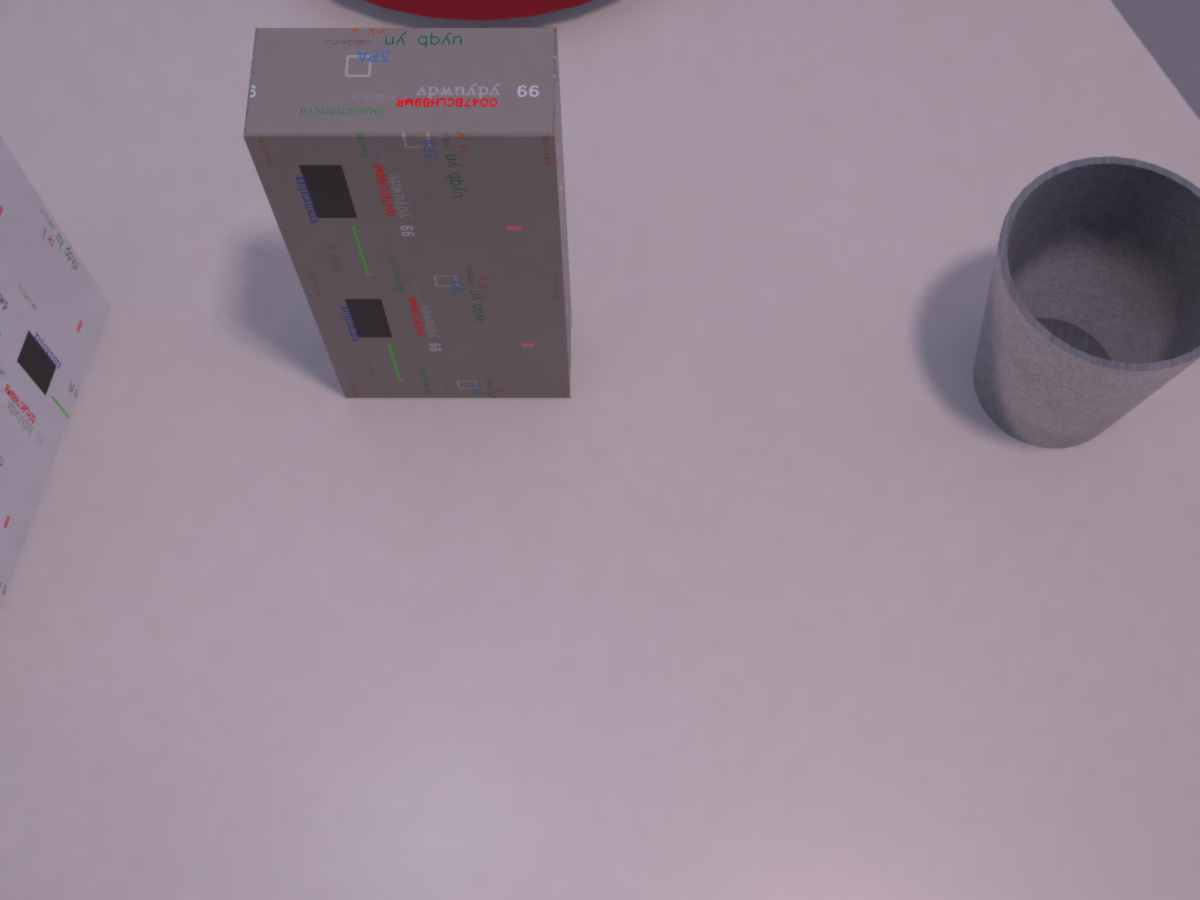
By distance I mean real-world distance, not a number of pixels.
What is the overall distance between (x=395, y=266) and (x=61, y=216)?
218 millimetres

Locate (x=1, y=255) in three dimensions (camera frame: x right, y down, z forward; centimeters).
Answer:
(-21.6, -7.0, 53.8)

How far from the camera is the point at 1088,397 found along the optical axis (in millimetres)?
544

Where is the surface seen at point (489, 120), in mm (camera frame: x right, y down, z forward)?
(-33, -99, 448)

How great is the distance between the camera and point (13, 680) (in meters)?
0.575

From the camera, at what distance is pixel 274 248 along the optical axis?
0.648 m

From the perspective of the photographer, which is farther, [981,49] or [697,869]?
[981,49]

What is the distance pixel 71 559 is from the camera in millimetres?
594

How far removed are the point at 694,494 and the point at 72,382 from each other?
0.260 m

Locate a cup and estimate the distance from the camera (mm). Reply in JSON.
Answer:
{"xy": [1095, 294], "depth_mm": 607}

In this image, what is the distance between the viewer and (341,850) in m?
0.549

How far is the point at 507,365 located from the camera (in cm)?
59.1

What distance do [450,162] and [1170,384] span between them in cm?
33.2

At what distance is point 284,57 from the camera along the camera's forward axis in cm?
45.7

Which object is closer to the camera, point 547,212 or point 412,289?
point 547,212

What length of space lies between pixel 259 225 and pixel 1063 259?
13.39 inches

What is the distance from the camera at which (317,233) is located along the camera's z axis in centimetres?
49.9

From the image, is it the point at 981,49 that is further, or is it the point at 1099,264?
the point at 981,49
